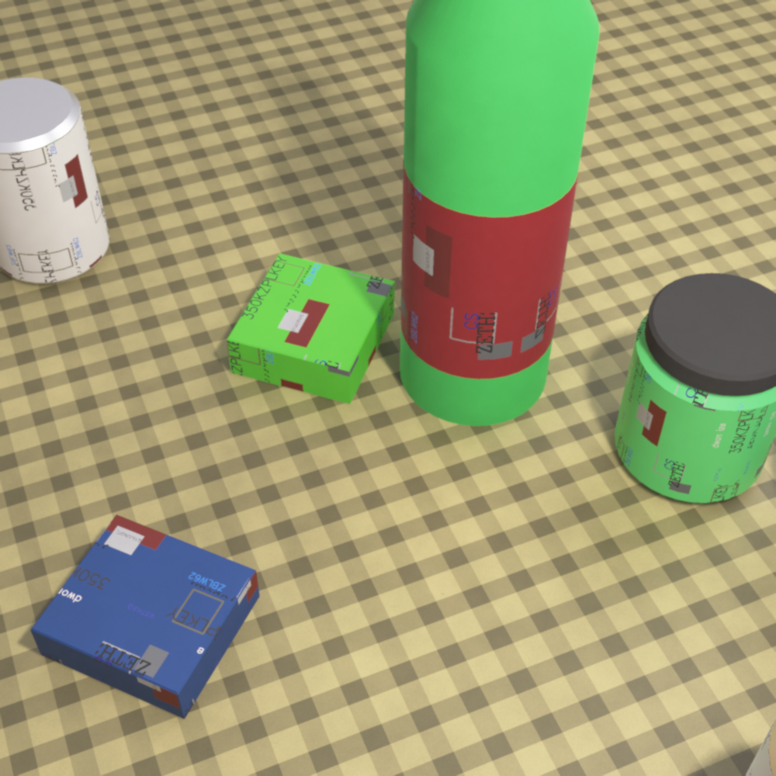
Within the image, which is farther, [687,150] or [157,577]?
[687,150]

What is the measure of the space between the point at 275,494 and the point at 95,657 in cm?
13.9

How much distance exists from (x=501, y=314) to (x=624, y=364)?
0.432 ft

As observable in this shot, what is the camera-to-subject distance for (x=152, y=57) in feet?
3.077

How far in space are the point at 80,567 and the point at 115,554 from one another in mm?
18

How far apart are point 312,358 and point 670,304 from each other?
20.2 centimetres

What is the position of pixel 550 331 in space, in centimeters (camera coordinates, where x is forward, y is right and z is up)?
(66.1, 9.0, 3.1)

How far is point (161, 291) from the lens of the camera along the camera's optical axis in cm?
75.9

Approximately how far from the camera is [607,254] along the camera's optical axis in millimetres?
785

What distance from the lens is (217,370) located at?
71.4 cm

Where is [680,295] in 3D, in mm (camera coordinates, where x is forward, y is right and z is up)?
(611, 150, 48)

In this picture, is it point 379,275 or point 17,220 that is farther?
point 379,275

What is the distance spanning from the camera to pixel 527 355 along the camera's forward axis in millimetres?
653

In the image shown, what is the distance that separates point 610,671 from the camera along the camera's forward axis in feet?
1.905

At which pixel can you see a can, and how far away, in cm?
(46,185), 70.6 cm

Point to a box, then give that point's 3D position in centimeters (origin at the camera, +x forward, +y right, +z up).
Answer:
(312,327), at (69.6, -4.4, 3.5)

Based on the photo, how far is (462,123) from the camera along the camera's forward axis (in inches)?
21.07

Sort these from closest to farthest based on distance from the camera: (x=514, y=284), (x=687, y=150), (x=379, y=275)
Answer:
1. (x=514, y=284)
2. (x=379, y=275)
3. (x=687, y=150)

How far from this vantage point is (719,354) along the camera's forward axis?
583 mm
